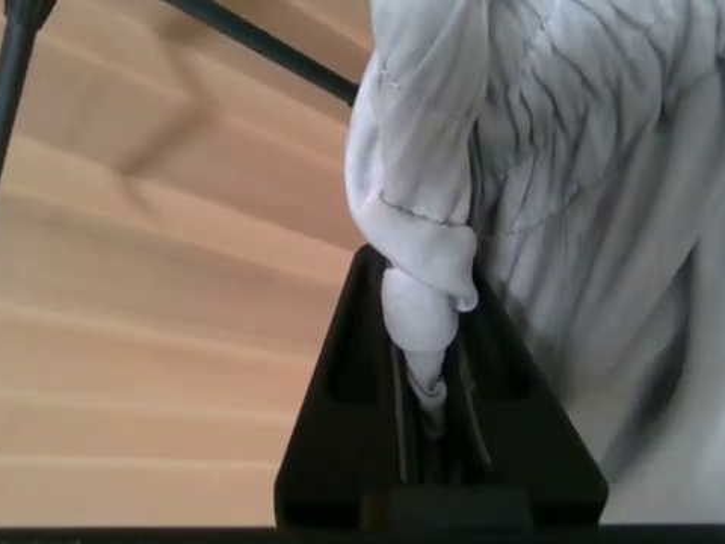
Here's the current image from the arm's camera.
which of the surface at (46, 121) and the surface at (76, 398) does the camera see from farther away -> the surface at (76, 398)
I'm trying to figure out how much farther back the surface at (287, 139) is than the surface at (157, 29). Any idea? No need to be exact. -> approx. 6 inches
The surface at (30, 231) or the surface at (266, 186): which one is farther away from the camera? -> the surface at (266, 186)
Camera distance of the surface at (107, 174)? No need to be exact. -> approx. 22 inches
